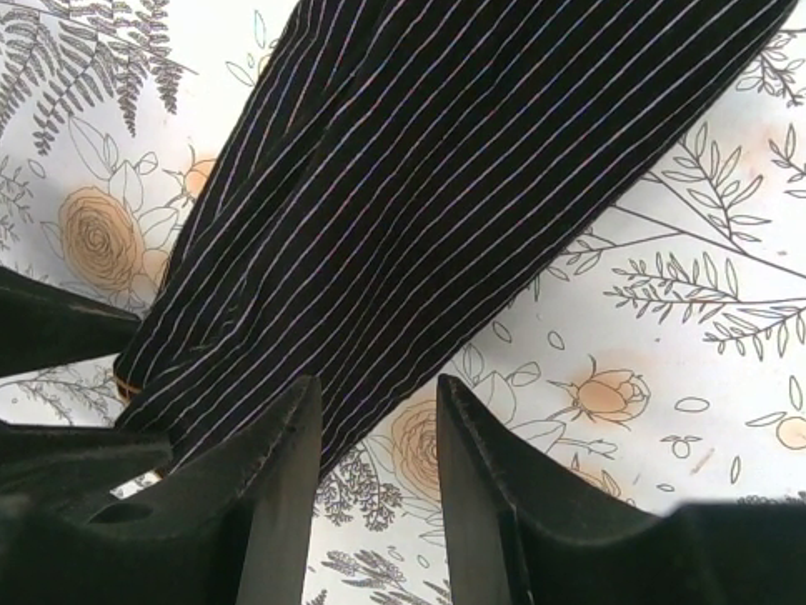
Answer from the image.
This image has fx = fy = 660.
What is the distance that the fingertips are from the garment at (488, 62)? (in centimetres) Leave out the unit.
8.0
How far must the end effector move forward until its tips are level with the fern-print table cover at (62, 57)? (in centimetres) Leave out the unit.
12.5
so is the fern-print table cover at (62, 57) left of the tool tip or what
Yes.
